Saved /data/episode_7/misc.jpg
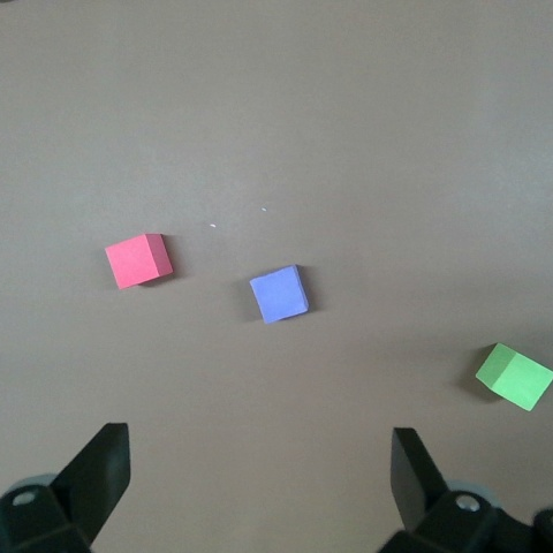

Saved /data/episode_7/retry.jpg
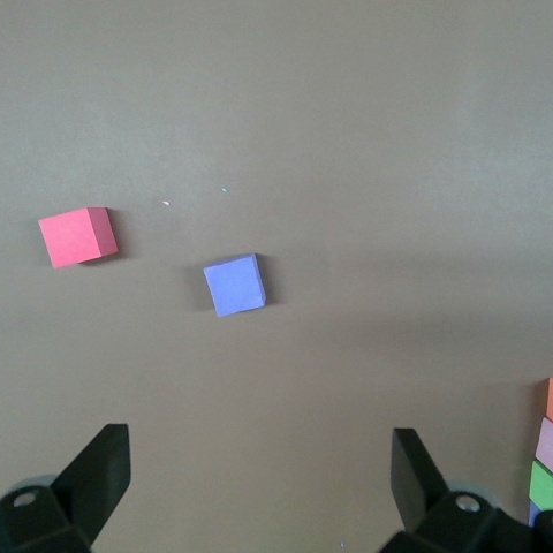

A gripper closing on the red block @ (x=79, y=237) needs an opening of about 0.08 m.
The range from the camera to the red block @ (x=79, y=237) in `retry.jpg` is 0.52 m.
